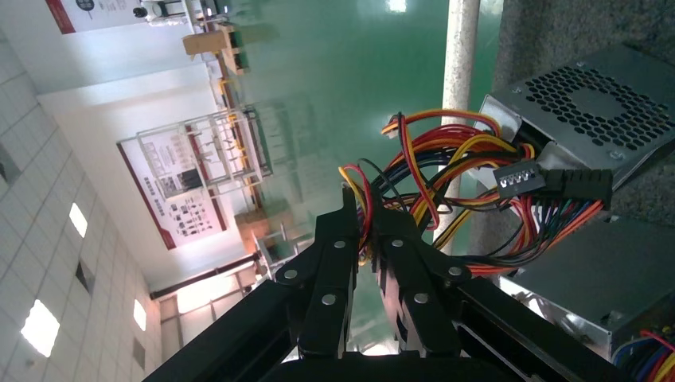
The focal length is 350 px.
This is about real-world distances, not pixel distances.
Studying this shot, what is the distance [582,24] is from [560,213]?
204 millimetres

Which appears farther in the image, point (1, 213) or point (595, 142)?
point (1, 213)

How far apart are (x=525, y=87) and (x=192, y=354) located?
9.67 inches

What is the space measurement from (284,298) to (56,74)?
7.603 meters

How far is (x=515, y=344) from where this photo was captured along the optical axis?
0.281 feet

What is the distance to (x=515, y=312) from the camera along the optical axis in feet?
0.298

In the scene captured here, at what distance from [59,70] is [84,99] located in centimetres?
53.4

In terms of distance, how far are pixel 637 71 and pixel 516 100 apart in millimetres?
111

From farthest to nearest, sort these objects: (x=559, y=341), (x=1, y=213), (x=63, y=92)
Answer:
(x=63, y=92)
(x=1, y=213)
(x=559, y=341)

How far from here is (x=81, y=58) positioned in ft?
18.808

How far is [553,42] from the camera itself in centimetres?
31.7

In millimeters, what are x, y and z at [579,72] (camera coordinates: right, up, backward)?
(174, 88, -246)

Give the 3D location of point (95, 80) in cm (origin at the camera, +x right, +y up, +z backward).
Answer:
(-419.0, 198.2, -593.1)

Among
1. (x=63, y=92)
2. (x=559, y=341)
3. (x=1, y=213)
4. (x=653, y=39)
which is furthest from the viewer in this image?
(x=63, y=92)

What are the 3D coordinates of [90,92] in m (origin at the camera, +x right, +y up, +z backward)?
(-4.312, 1.786, -5.967)

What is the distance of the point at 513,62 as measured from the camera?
13.93 inches

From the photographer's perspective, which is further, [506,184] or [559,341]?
[506,184]

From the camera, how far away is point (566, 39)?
0.307 metres

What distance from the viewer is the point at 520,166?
0.628 feet

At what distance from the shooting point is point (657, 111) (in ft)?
0.727

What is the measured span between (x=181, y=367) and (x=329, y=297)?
0.128 feet

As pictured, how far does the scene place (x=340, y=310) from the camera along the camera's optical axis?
9.0 centimetres

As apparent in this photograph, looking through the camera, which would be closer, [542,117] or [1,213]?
[542,117]
